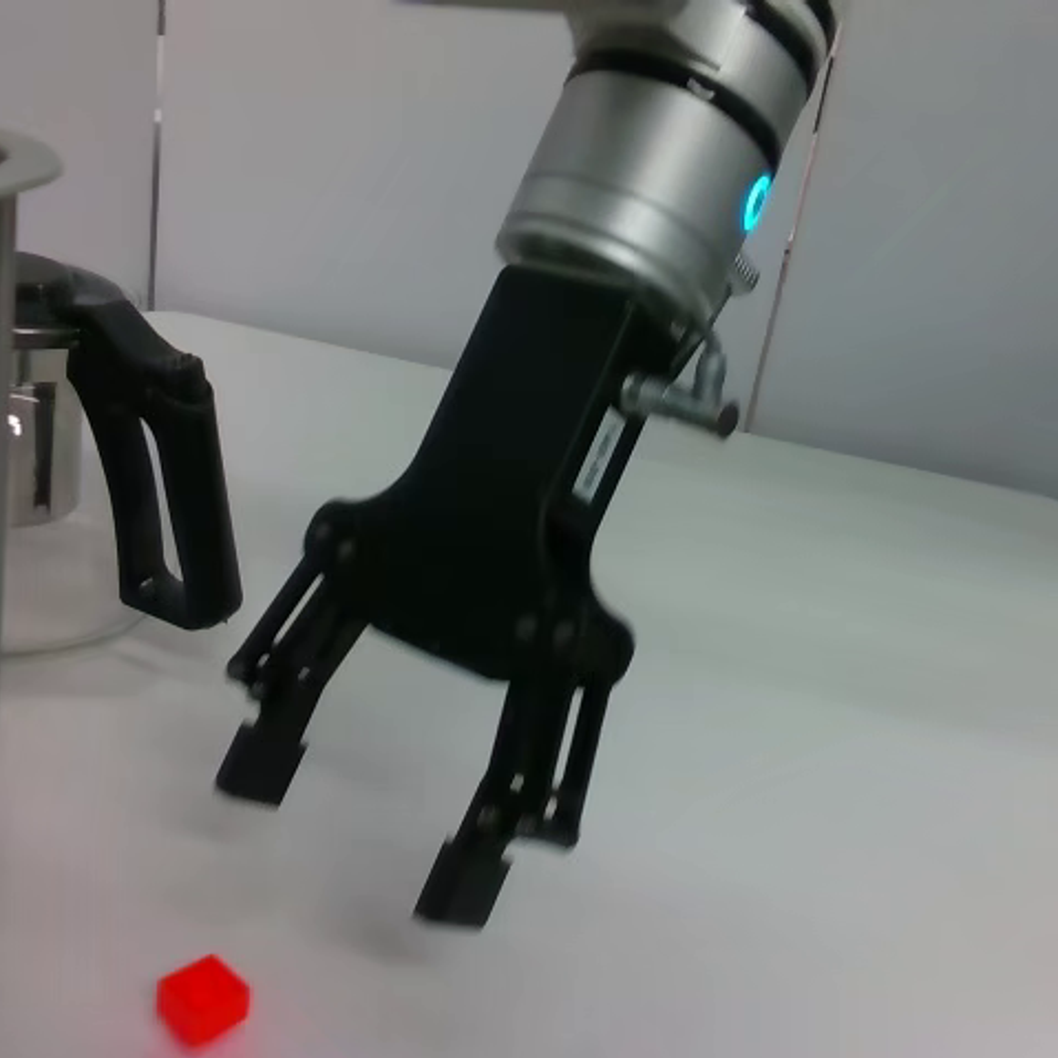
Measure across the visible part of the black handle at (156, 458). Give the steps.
Actual span ≈ 12.0 cm
Edge pixels: (109, 281), (203, 629)
Apparent span = √((203 − 109)² + (629 − 281)²) = 360 px
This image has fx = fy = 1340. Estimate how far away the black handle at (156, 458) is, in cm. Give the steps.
Distance = focal length × actual span ÷ apparent span = 1340 × 12.0 ÷ 360 = 44.7 cm
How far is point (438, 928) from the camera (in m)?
0.369
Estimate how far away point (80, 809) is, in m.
0.393
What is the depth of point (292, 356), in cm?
81.6
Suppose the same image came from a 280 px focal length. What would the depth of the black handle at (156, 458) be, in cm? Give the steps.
Distance = focal length × actual span ÷ apparent span = 280 × 12.0 ÷ 360 = 9.3 cm
